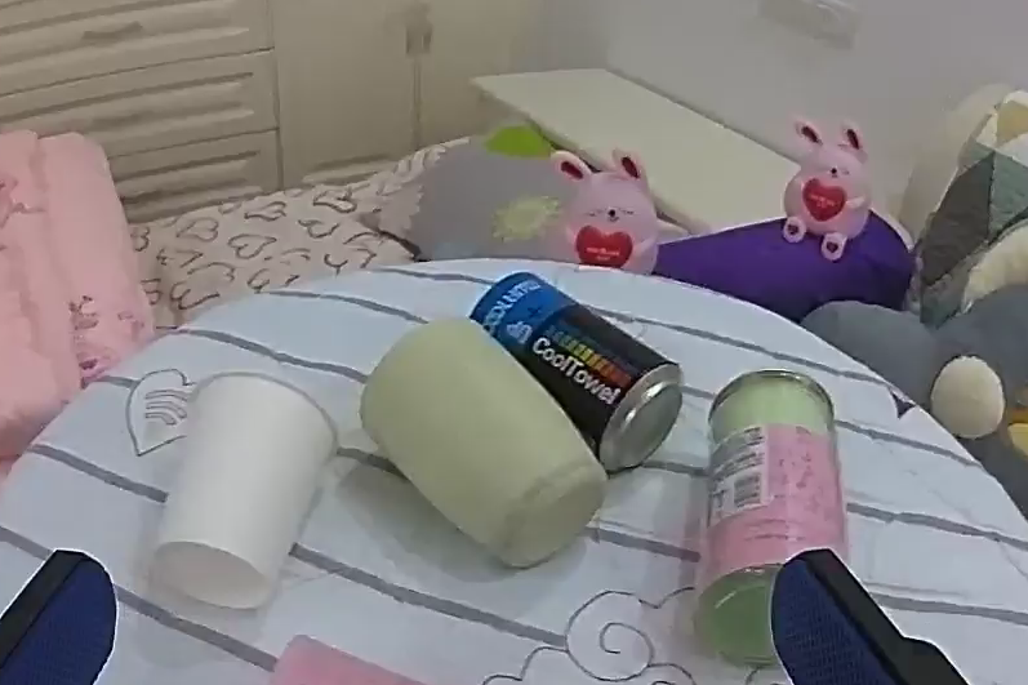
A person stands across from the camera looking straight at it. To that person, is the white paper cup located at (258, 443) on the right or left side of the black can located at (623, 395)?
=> right
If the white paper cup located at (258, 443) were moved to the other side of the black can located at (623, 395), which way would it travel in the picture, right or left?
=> right
